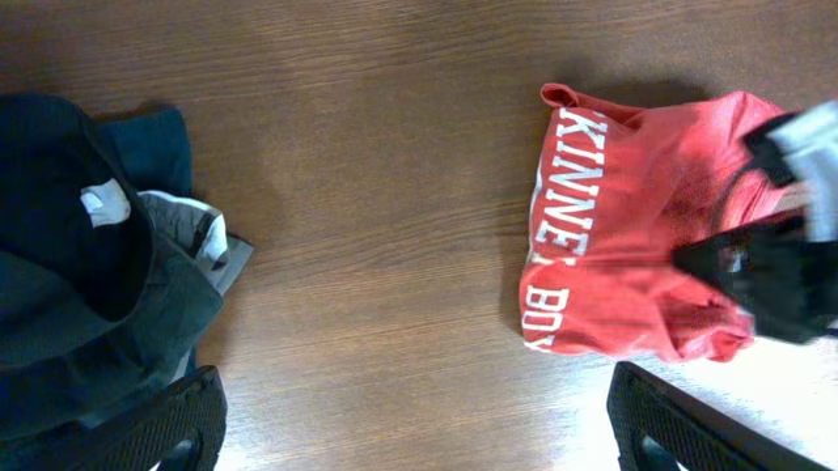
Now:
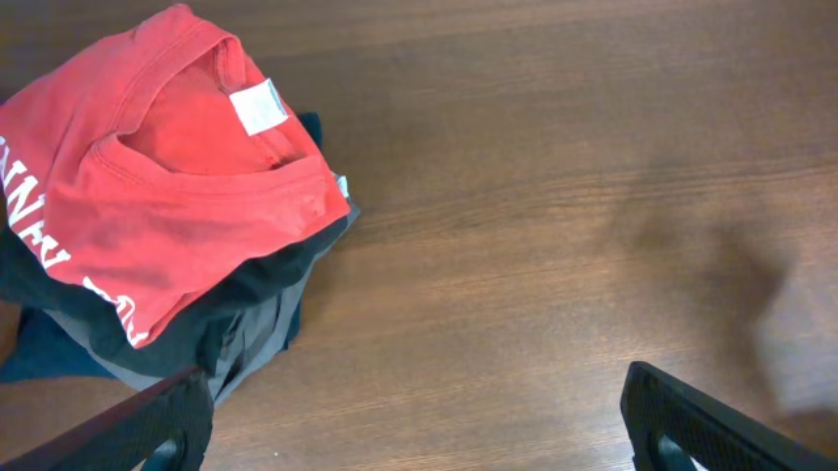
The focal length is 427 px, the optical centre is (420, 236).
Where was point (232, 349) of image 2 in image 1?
hidden
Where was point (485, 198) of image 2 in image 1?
[411, 226]
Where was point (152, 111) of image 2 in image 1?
out of view
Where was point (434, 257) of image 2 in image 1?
[347, 302]
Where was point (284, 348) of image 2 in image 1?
hidden
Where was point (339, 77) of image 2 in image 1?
[205, 39]
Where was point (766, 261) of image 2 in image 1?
hidden
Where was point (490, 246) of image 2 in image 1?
[415, 288]
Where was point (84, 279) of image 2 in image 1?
out of view
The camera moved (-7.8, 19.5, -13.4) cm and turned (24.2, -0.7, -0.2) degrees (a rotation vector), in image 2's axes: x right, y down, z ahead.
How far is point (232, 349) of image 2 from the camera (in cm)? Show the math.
Match in image 1: hidden, so can't triangulate
Depth by eye ~ 37.8 cm
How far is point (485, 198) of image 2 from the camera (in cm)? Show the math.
Match in image 1: (411, 226)
Lens distortion: small
With the camera's turn undone = (411, 226) rotated by (-24.2, 0.7, 0.2) degrees = (415, 416)
Disparity in y = 416 - 198 = 218 px
Pixels from centre = 416 - 236 = 180 px
Depth = (focal length * move down - pixels from centre * move ahead) / disparity = (427 * 19.5 - 180 * (-13.4)) / 218 = (8326.5 - (-2412)) / 218 = 10738.5 / 218 = 49.3 cm
